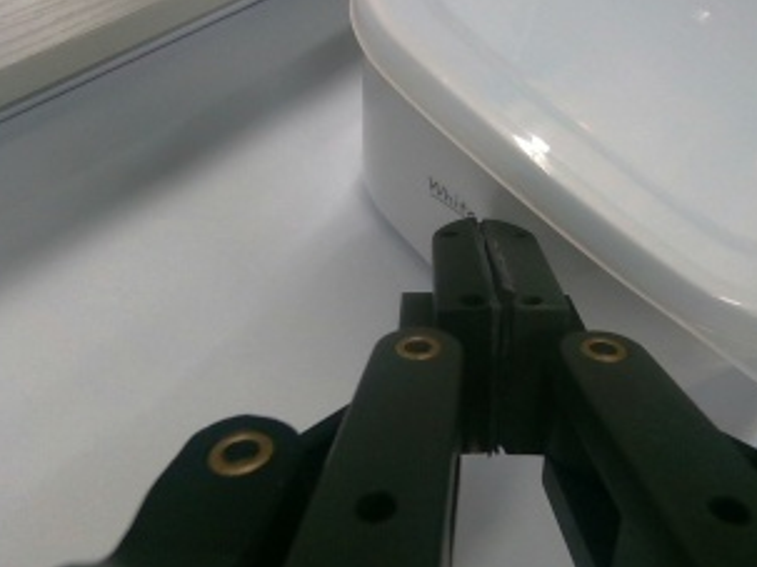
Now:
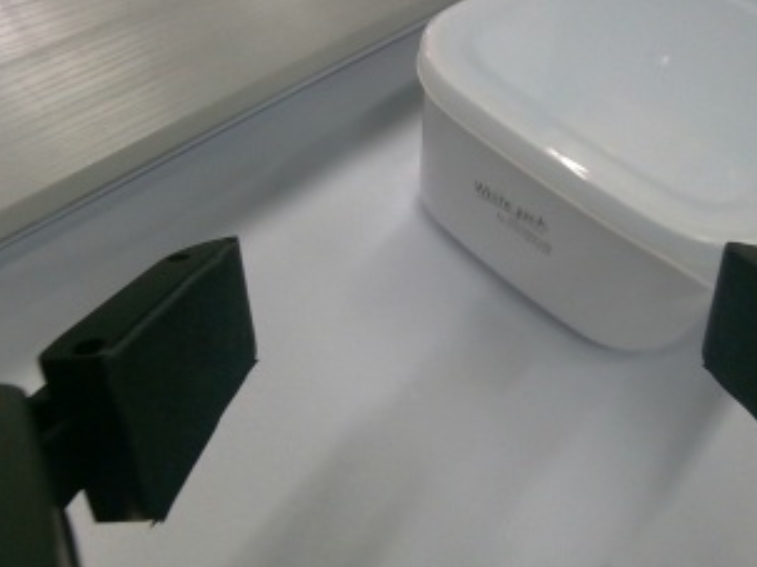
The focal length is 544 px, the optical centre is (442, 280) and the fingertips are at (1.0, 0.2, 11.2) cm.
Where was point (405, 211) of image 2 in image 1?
[347, 195]
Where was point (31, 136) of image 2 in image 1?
out of view
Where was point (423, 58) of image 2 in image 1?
out of view
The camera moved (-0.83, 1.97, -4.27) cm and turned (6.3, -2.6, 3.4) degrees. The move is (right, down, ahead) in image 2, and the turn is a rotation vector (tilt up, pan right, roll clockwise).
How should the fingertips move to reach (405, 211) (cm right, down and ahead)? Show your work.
Same point in image 1: (347, 195)
Lens distortion: small
With the camera's turn undone = (347, 195) rotated by (-6.3, 2.6, -3.4) degrees = (370, 261)
Shift in y = 261 - 211 = 50 px
Pixels from centre = 261 - 280 = -19 px
Depth = (focal length * move down - pixels from centre * move ahead) / shift = (544 * 1.97 - (-19) * (-4.27)) / 50 = (1071.68 - 81.13) / 50 = 990.55 / 50 = 19.8 cm
Right of the camera = (x - centre x) * depth / focal length = (405 - 442) * 19.8 / 544 = -1.3 cm
Down from the camera = (y - centre y) * depth / focal length = (211 - 280) * 19.8 / 544 = -2.5 cm
From the fingertips = (right, down, depth) - fingertips = (-1.3, -2.5, 19.8) - (1.0, 0.2, 11.2) = (-2.3, -2.7, 8.6) cm
Between the fingers? no
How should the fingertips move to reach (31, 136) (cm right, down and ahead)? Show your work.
Same point in image 1: out of view, so can't triangulate
Estimated depth ≈ 17.8 cm
Right of the camera ≈ -13.6 cm
Down from the camera ≈ -4.8 cm
From the fingertips = (right, down, depth) - fingertips = (-13.6, -4.8, 17.8) - (1.0, 0.2, 11.2) = (-14.6, -5.0, 6.6) cm
Between the fingers? no
